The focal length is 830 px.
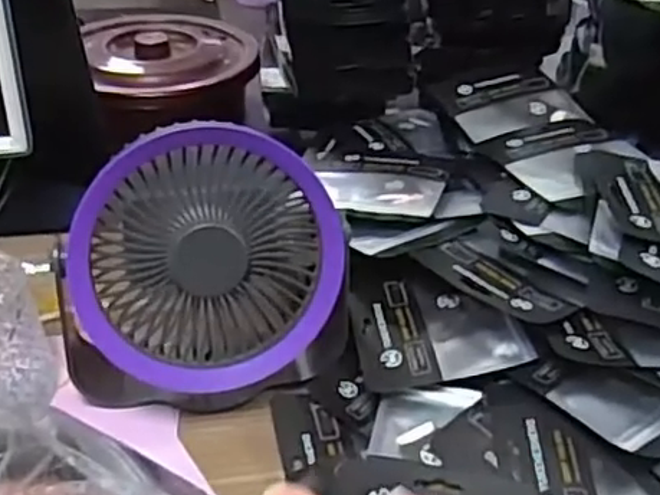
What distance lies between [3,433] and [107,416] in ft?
0.481

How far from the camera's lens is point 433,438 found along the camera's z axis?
45.7 centimetres

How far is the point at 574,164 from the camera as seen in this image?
1.934ft

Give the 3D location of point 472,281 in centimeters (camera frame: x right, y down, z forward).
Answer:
(8.6, 2.0, 50.9)

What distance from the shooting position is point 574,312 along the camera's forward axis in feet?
1.598

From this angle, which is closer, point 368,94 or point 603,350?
point 603,350

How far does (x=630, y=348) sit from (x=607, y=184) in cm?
11.4

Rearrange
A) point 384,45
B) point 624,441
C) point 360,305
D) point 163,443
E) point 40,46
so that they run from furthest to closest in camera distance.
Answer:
point 384,45
point 40,46
point 360,305
point 163,443
point 624,441

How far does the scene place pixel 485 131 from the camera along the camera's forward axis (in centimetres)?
63.5

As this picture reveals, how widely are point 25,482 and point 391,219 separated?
295 millimetres

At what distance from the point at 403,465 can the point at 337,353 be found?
0.106 metres

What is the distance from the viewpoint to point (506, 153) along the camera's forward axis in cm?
60.5

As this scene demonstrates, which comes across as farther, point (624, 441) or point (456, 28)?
point (456, 28)

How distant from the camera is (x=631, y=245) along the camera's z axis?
48.8 cm

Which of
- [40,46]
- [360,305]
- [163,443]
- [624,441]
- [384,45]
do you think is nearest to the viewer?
[624,441]

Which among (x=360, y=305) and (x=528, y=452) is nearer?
(x=528, y=452)

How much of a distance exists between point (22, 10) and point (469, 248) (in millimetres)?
350

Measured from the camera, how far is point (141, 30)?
830 mm

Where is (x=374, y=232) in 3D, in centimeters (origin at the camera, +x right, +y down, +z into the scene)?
(2.9, -1.0, 54.7)

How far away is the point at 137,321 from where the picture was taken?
20.08 inches

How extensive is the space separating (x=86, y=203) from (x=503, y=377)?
0.819 feet

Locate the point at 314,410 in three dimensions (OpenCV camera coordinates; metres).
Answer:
(-0.009, 0.096, 0.497)

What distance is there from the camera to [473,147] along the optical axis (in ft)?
2.085
